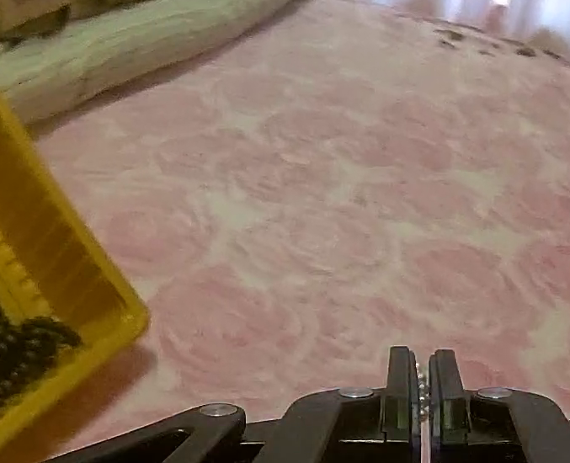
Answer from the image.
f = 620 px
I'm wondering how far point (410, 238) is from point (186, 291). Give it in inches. 8.7 inches
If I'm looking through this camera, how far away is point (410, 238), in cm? 58.2 centimeters
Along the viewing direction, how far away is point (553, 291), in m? 0.524 meters
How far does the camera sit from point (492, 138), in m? 0.808 meters
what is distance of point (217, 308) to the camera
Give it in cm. 47.0 centimeters
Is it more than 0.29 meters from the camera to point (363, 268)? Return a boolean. true
